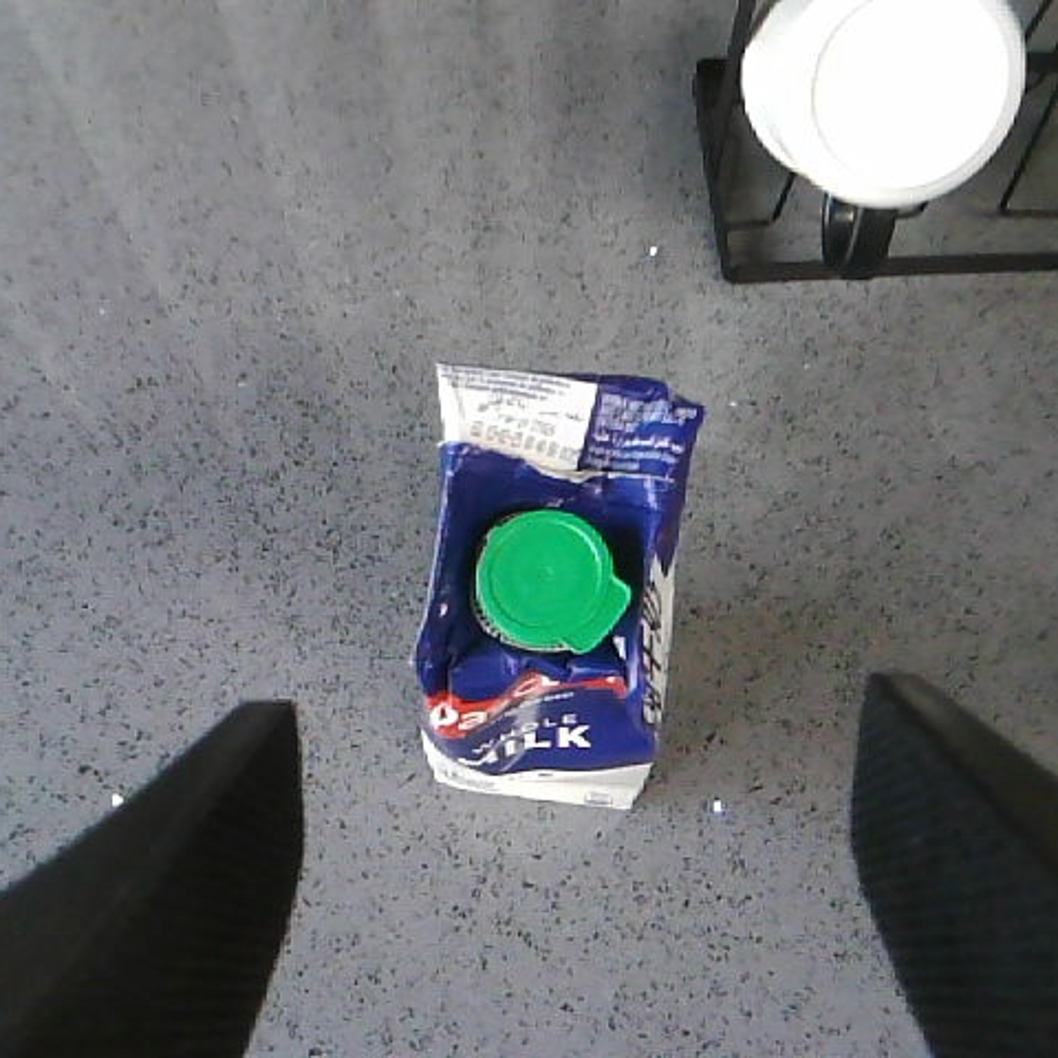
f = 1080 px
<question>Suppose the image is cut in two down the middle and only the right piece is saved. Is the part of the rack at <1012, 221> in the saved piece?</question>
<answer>yes</answer>
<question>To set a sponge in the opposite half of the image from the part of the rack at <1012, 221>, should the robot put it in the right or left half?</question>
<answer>left</answer>
